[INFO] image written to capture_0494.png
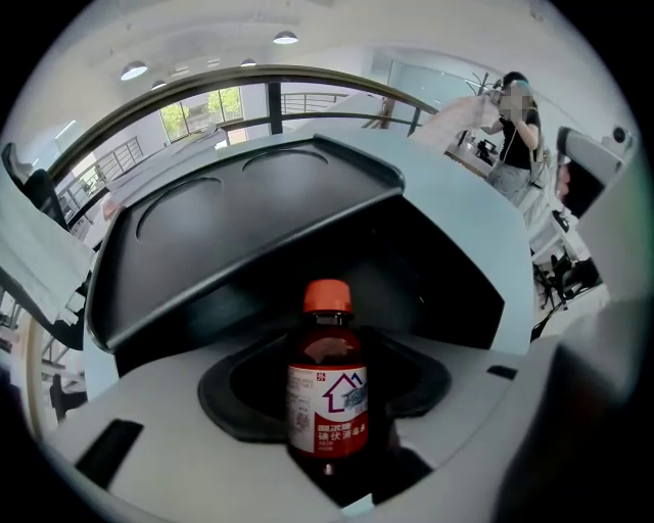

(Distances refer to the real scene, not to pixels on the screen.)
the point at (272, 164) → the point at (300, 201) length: 69 millimetres
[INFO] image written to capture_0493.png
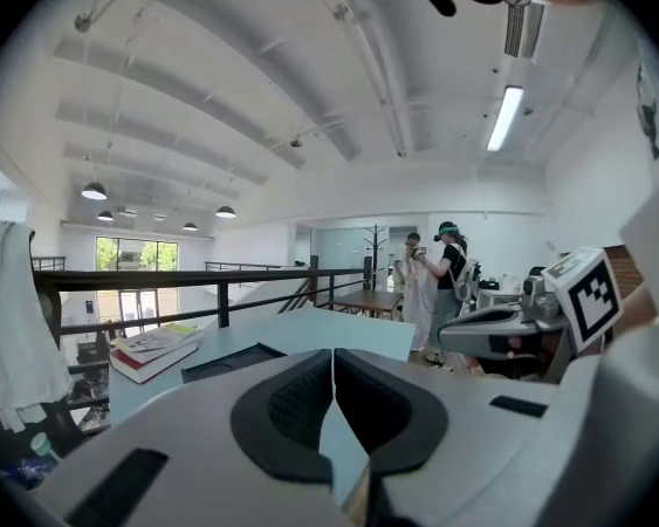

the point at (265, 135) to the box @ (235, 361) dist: 4341 millimetres
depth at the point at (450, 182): 3039 millimetres
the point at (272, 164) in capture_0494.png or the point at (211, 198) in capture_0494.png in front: the point at (211, 198) in capture_0494.png
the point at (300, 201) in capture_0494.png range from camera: 98 millimetres
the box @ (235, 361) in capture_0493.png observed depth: 400 millimetres
